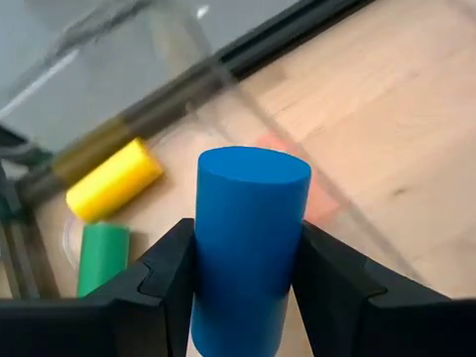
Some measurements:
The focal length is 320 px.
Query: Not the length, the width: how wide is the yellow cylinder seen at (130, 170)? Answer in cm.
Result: 2.9 cm.
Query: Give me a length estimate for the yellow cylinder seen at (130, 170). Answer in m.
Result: 0.062 m.
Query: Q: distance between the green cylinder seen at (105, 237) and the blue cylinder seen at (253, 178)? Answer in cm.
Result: 14.4 cm.
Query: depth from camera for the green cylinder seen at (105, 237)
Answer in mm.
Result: 193 mm.
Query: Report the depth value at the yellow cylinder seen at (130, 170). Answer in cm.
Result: 20.7 cm.
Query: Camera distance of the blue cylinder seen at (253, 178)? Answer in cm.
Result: 7.3 cm.
